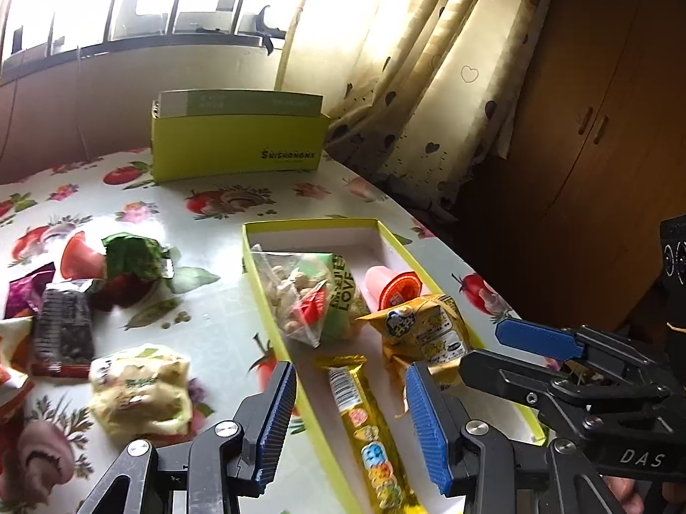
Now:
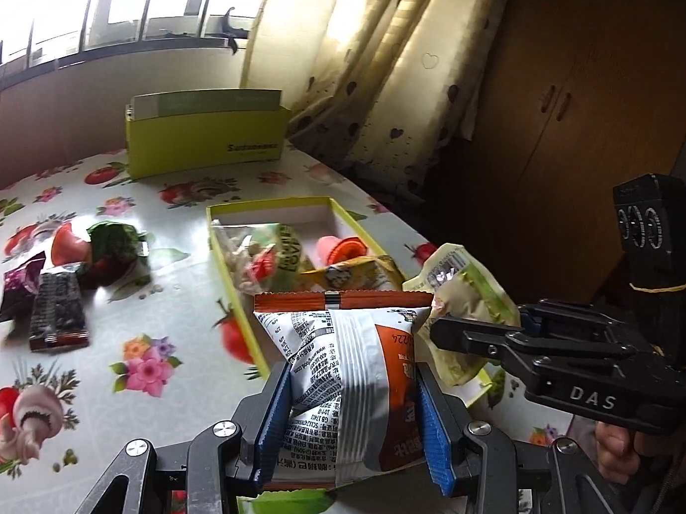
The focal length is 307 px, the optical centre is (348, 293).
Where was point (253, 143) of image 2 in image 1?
[289, 151]
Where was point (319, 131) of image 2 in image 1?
[354, 141]
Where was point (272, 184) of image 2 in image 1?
[309, 197]
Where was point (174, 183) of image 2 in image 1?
[202, 190]
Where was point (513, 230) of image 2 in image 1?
[544, 254]
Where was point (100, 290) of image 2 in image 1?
[116, 312]
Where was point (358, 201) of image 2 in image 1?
[402, 222]
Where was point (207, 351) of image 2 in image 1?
[243, 398]
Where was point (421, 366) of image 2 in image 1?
moved
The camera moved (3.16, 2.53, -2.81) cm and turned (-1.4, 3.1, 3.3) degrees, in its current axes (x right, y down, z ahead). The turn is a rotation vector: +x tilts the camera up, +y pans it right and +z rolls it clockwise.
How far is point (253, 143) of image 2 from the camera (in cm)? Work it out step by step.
Same point in image 1: (289, 151)
Lens distortion: too large to triangulate
Depth by eye ≈ 45.6 cm
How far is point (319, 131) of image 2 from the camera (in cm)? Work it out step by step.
Same point in image 1: (354, 141)
Lens distortion: too large to triangulate
Depth by eye ≈ 74.0 cm
